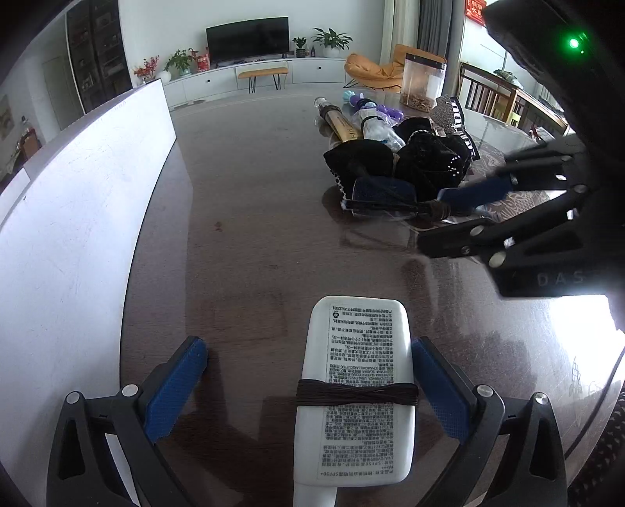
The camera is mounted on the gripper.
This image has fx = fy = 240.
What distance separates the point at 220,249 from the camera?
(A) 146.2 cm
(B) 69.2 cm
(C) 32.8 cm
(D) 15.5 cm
(D) 15.5 cm

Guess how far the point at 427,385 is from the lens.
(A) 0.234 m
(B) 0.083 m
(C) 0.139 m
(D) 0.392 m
(B) 0.083 m

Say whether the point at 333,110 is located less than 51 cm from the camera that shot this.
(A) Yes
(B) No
(A) Yes

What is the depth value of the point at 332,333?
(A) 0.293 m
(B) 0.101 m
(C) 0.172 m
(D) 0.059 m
(B) 0.101 m

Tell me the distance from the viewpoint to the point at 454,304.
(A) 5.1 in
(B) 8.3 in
(A) 5.1 in

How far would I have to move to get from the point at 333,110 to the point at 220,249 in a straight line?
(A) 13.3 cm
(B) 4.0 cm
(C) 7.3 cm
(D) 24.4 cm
(D) 24.4 cm

